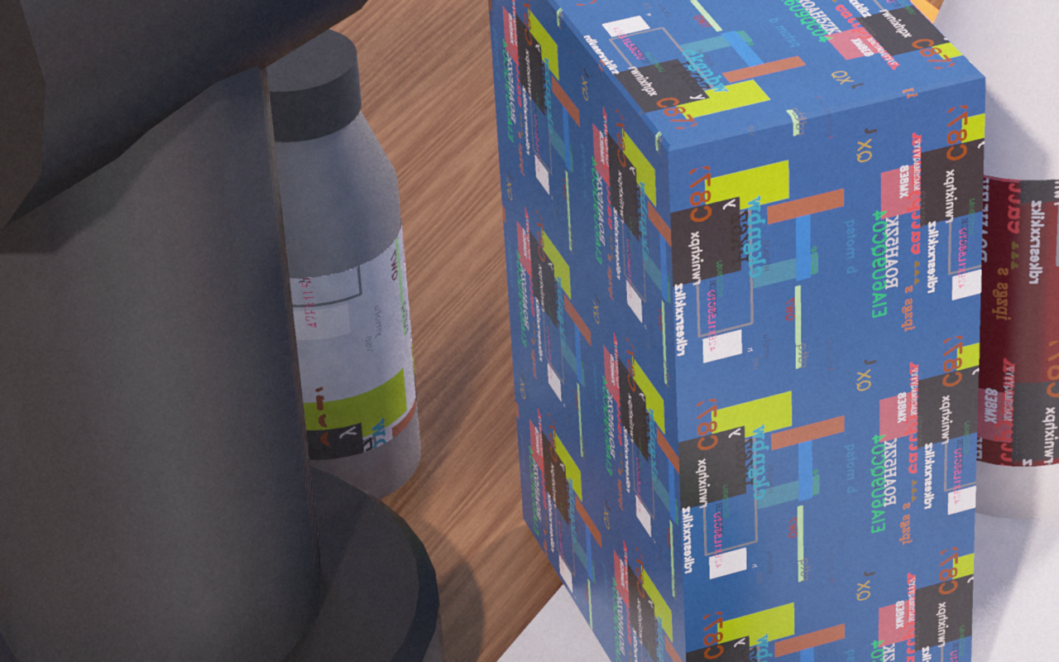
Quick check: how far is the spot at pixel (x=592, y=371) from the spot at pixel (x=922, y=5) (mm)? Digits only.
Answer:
195
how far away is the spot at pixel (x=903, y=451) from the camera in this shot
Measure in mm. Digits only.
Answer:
689
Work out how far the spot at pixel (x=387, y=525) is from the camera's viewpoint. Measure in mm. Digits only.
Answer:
743
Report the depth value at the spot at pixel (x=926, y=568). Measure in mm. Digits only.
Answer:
708
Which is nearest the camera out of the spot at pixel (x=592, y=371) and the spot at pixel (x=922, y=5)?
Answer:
spot at pixel (x=592, y=371)
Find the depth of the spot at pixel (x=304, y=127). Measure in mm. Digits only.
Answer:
757
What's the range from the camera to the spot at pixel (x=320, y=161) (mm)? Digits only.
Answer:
763
